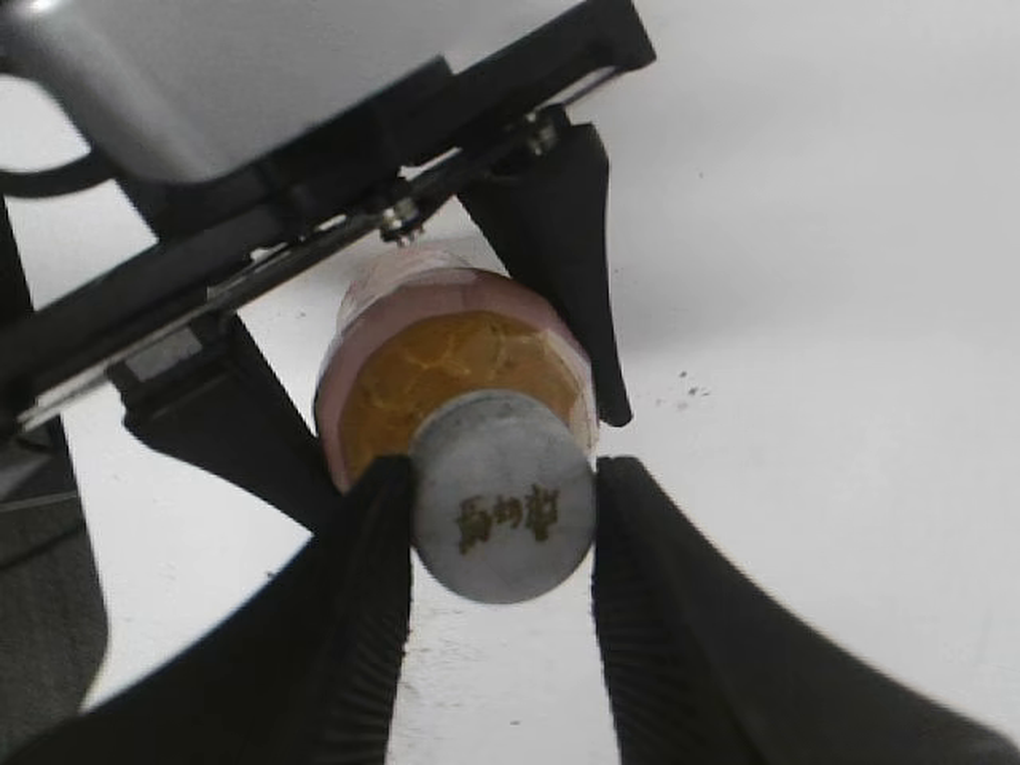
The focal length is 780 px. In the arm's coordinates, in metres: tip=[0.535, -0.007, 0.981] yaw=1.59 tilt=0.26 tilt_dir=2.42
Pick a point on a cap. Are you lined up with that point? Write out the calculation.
Cap: at (506, 517)
Where the gripper would land: (506, 516)
Offset right in the image ≈ -0.002 m
Offset up in the image ≈ 0.004 m
Image right, in the arm's axes = (cos(yaw), sin(yaw)) = (cos(1.59), sin(1.59)) = (-0.019, 1.000)
Image up, in the arm's axes = (-sin(yaw), cos(yaw)) = (-1.000, -0.019)
Move = offset right · image right + offset up · image up = -0.002 · (-0.019, 1.000) + 0.004 · (-1.000, -0.019) = (-0.004, -0.002) m
New position = tip + move = (0.535, -0.007) + (-0.004, -0.002) = (0.531, -0.009) m
Length of the move = √((-0.004)² + (-0.002)²) = 0.004 m
Lined up (within 0.02 m)? 0.004 < 0.02, so yes
